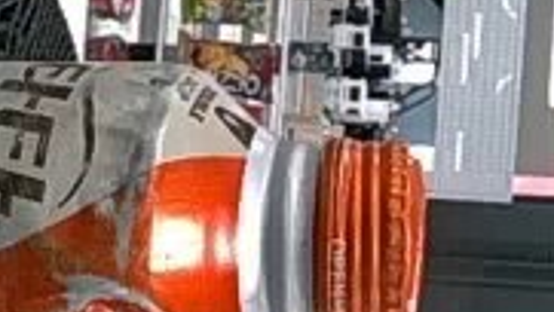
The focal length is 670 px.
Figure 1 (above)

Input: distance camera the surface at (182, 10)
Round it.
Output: 1.6 m
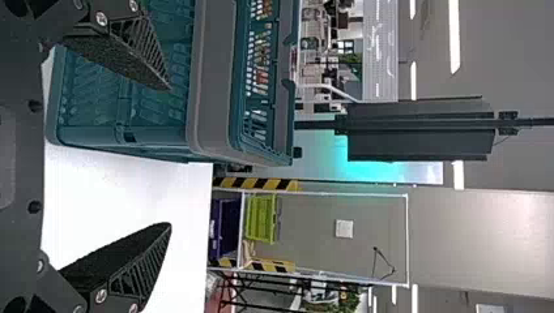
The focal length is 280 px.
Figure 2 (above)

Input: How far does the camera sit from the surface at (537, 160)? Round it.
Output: 2.2 m
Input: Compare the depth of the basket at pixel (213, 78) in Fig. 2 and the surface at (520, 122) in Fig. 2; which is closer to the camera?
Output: The basket at pixel (213, 78) in Fig. 2
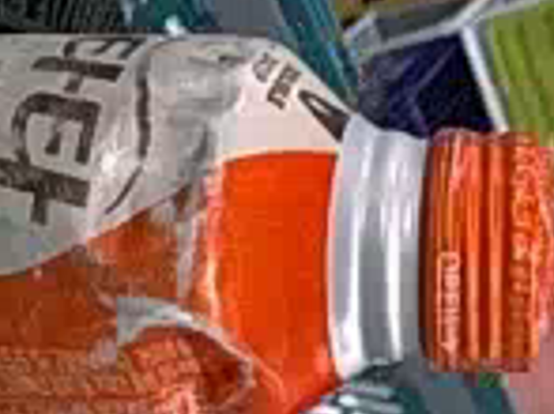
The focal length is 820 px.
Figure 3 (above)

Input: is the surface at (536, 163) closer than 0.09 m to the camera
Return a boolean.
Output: False
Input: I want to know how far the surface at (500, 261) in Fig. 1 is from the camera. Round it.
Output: 1.4 m
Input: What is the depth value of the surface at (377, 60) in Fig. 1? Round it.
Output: 6.7 m
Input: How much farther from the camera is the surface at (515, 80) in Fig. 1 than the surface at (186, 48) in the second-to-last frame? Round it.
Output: 1.3 m
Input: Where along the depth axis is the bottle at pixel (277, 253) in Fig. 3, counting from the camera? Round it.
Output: 0.1 m
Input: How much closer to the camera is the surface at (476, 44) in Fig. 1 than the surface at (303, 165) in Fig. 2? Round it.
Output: 0.6 m
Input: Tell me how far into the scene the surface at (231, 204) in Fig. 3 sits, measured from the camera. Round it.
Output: 0.1 m
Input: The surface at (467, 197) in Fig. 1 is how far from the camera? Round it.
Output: 1.6 m
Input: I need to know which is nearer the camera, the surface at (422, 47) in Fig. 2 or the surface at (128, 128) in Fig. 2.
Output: The surface at (128, 128) in Fig. 2
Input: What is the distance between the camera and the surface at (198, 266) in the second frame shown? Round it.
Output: 0.7 m
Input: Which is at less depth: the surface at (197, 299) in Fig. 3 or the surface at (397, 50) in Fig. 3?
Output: The surface at (197, 299) in Fig. 3
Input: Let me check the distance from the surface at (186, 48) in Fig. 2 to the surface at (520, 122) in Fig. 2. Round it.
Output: 1.6 m
